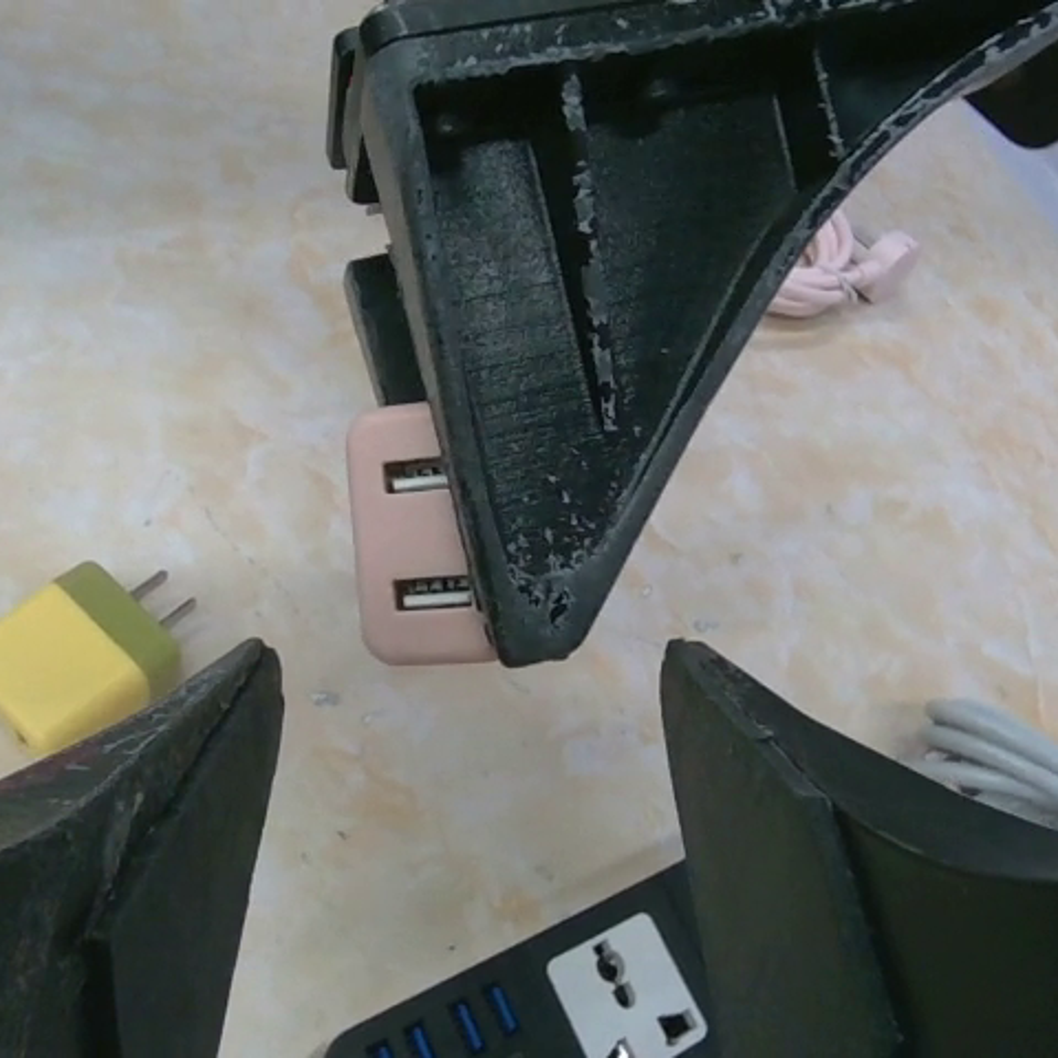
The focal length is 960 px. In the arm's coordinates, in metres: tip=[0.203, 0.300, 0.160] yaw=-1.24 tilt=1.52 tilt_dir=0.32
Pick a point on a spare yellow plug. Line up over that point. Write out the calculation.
Spare yellow plug: at (65, 653)
Going straight down, the gripper lands at: (477, 666)
Gap right in the image ≈ -0.078 m
Gap up in the image ≈ 0.054 m
Image right, in the arm's axes = (cos(yaw), sin(yaw)) = (cos(-1.24), sin(-1.24)) = (0.325, -0.946)
Image up, in the arm's axes = (-sin(yaw), cos(yaw)) = (0.946, 0.325)
Move = gap right * image right + gap up * image up = -0.078 * (0.325, -0.946) + 0.054 * (0.946, 0.325) = (0.026, 0.091) m
New position = tip + move = (0.203, 0.300) + (0.026, 0.091) = (0.229, 0.391) m
Distance to move = sqrt(0.026^2 + 0.091^2) = 0.095 m
Lined up before the move (within 0.02 m)? 0.095 >= 0.02, so no
